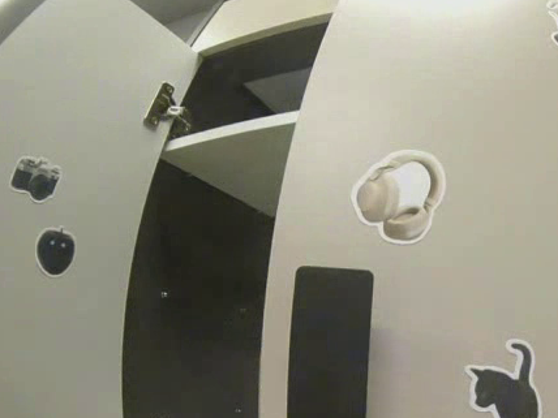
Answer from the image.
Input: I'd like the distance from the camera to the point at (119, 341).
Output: Around 15.6in.
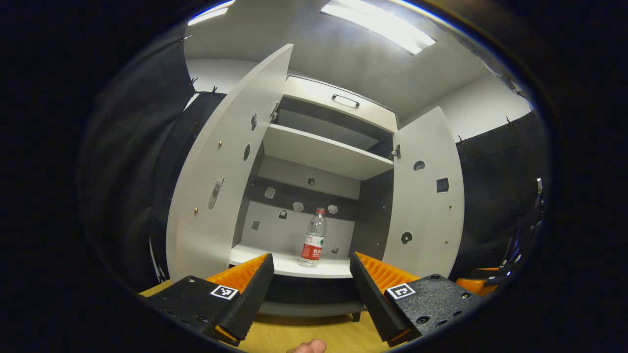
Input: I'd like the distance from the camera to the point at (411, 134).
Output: Around 17.7in.
